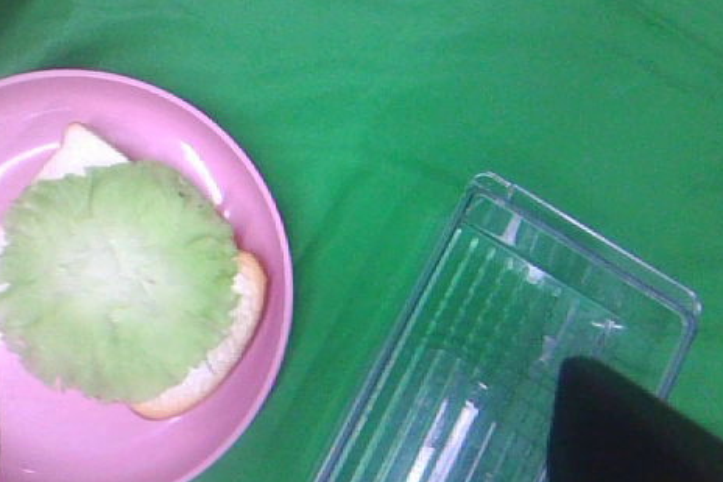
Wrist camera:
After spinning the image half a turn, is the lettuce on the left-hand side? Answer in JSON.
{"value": "no"}
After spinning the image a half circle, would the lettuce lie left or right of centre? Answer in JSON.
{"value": "right"}
